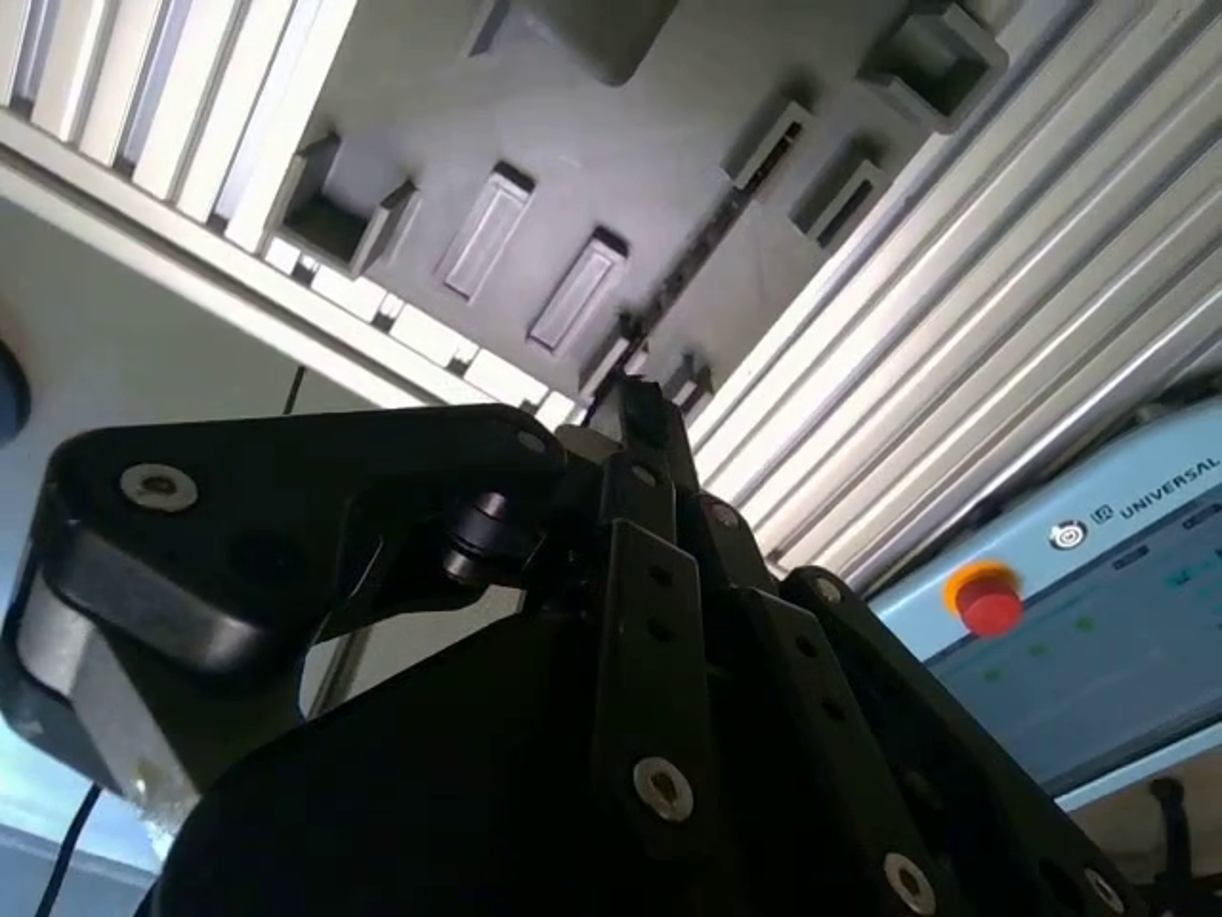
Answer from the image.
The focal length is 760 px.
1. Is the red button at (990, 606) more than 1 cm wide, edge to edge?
Yes.
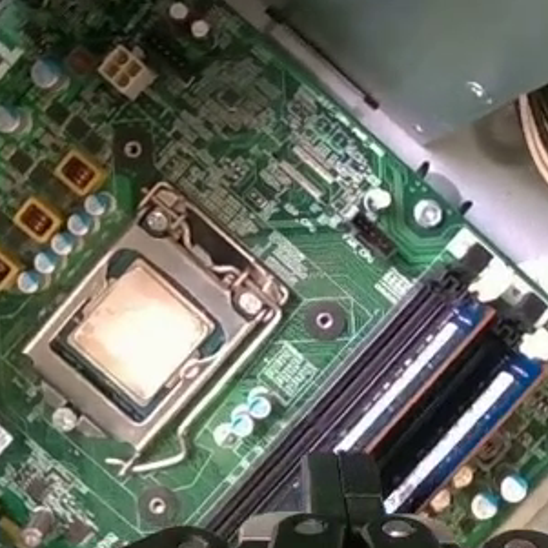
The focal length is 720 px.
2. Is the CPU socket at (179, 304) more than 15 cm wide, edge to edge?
No.
